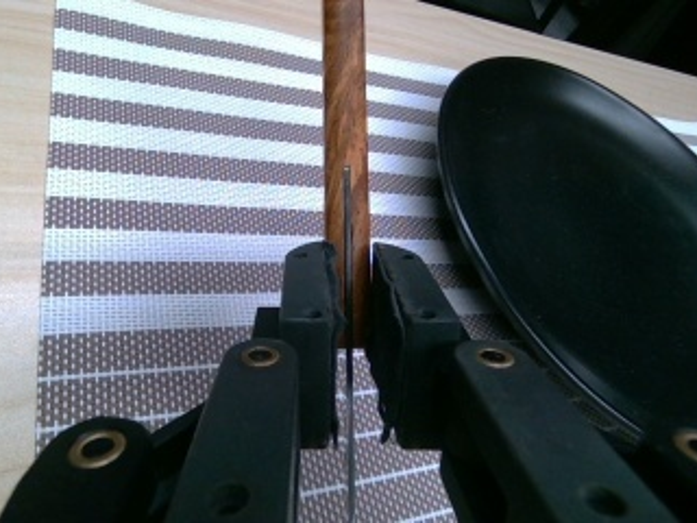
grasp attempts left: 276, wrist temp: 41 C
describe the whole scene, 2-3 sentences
A light wood table is covered by a brown and white striped woven placemat, with a dark plate on the right side. Two black gripper jaws reach in from the bottom, on either side of a thin metal strip that lines up with a brown wooden piece. The top right corner of the background is dark.

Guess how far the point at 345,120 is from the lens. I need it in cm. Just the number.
11.1

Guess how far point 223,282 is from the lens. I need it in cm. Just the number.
14.9

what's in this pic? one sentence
A black gripper is positioned around a thin metal strip in line with a brown wooden piece, over a striped placemat with a black plate on the right.

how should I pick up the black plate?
By the rim, keeping it level

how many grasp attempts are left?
276 attempts

